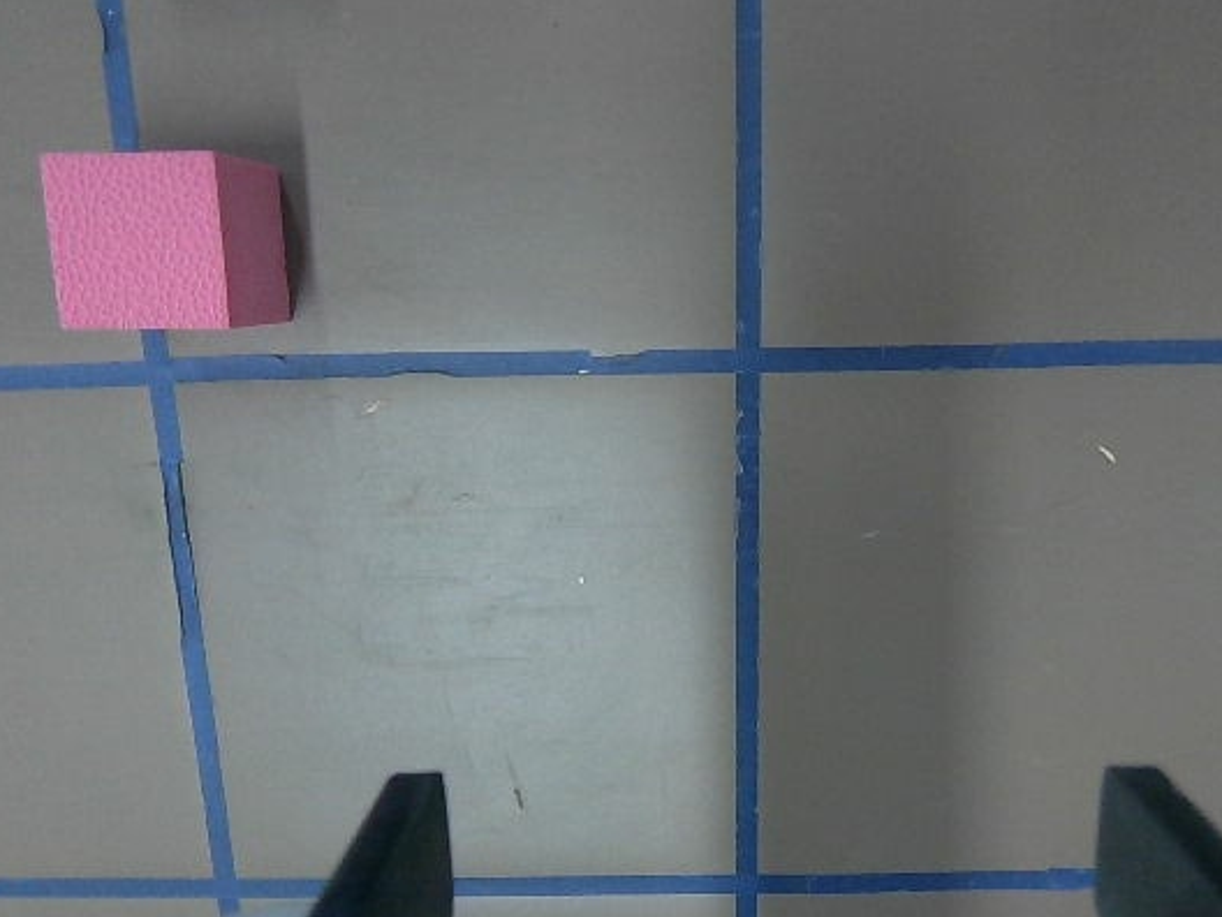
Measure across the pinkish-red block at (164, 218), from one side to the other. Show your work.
Real span ≈ 5.8 cm
Edges: (163, 151), (167, 327)
Apparent span = √((167 - 163)² + (327 - 151)²) = 176 px
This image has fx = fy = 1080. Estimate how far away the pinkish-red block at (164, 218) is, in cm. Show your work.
Distance = focal length × real span / apparent span = 1080 × 5.8 / 176 = 35.6 cm
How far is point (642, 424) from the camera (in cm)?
44.4
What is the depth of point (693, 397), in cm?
44.1
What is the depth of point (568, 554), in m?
0.458
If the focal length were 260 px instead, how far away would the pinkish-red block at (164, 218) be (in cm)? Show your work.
Distance = focal length × real span / apparent span = 260 × 5.8 / 176 = 8.6 cm
